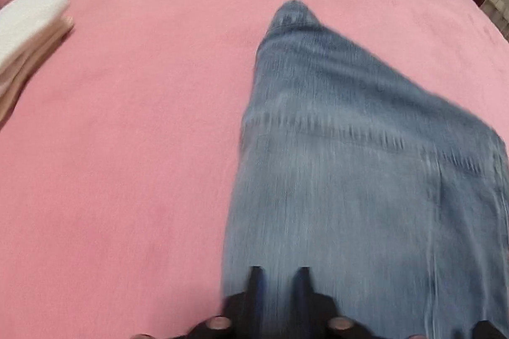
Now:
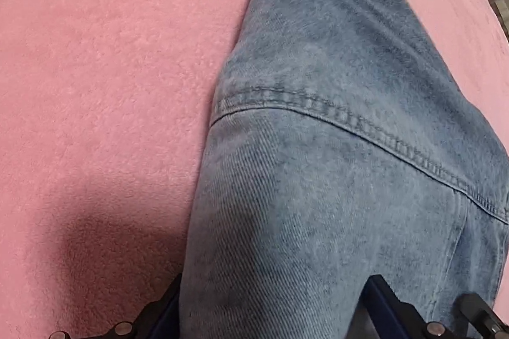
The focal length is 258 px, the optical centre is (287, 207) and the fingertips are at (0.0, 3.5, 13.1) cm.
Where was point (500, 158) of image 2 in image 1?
[475, 126]
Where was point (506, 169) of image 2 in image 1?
[486, 134]
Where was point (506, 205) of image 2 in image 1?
[495, 164]
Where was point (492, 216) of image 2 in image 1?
[479, 175]
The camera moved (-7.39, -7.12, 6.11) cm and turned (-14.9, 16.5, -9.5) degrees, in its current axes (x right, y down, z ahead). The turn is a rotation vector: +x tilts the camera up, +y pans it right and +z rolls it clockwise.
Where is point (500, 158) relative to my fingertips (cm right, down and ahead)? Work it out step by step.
In image 1: (475, 126)
Lens distortion: too large to triangulate
Depth: about 19.1 cm
Right of the camera: about 21.6 cm
Down from the camera: about -5.0 cm
From the fingertips = (right, down, depth) - fingertips = (21.6, -5.0, 19.1) - (0.0, 3.5, 13.1) = (21.6, -8.5, 6.0) cm
Between the fingers? no
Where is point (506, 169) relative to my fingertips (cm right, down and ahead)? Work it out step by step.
In image 1: (486, 134)
Lens distortion: too large to triangulate
Depth: about 19.5 cm
Right of the camera: about 22.9 cm
Down from the camera: about -4.0 cm
From the fingertips = (right, down, depth) - fingertips = (22.9, -4.0, 19.5) - (0.0, 3.5, 13.1) = (22.9, -7.5, 6.4) cm
Between the fingers? no
